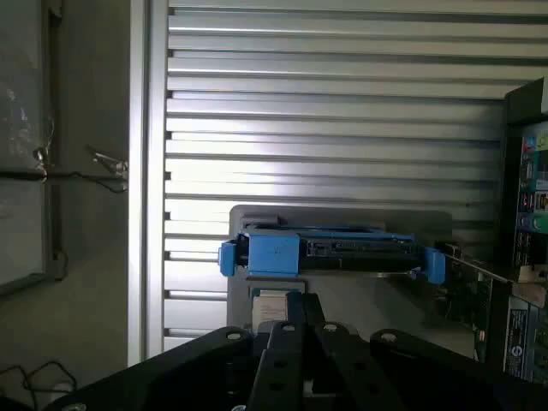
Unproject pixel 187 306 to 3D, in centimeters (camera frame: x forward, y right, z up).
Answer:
(34.1, -8.7, -9.8)

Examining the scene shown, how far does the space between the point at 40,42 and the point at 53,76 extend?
10.6 centimetres

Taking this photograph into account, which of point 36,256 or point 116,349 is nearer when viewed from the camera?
point 36,256

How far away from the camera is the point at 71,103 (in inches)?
44.01

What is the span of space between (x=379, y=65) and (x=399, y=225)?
0.513 feet

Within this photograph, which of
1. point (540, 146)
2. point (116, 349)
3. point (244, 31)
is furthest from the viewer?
point (116, 349)

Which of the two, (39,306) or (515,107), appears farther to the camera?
(39,306)

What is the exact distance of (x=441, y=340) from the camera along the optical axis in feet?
0.63

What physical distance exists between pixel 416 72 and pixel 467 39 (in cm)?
5.7

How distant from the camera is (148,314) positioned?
1.127 ft

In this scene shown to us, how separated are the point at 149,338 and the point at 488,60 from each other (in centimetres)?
43.4

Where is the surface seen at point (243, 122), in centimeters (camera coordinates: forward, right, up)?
(33.0, -2.9, 8.5)

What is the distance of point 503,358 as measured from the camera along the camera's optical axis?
1.042 feet

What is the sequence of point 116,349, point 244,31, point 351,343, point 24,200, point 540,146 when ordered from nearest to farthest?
1. point 351,343
2. point 540,146
3. point 244,31
4. point 24,200
5. point 116,349

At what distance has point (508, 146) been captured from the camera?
0.31 meters

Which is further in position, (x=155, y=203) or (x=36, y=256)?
(x=36, y=256)

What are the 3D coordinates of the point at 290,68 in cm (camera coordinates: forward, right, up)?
(32.5, 1.7, 13.7)

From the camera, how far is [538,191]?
28.5 cm

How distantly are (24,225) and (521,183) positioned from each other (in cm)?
125.2

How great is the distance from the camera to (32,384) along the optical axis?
3.983ft

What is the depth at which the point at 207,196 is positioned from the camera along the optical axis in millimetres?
336

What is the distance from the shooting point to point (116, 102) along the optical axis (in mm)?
1112

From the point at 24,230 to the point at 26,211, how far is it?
2.45 inches
